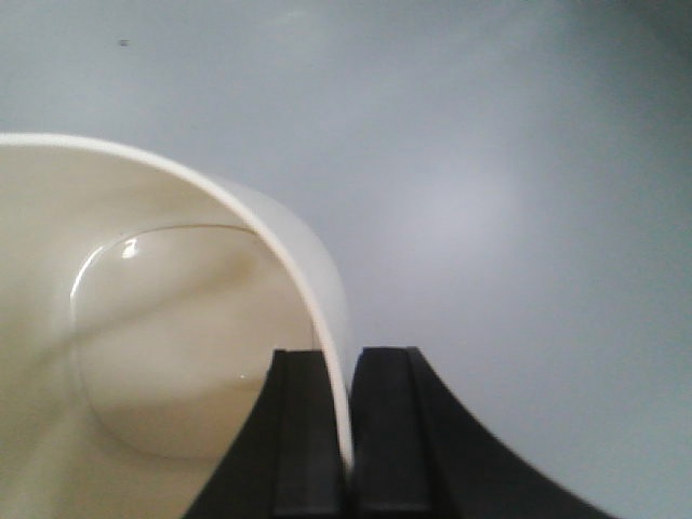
depth of the point at x=131, y=429

The point at x=131, y=429 sits about 17.0 cm away.

The point at x=124, y=466 — depth?

Estimated at 16.4 cm.

What's the depth to the point at x=401, y=458?

I'd estimate 8.3 cm.

So how far away from us is the white bin at x=161, y=357 in this picture?

17.3 cm or so.

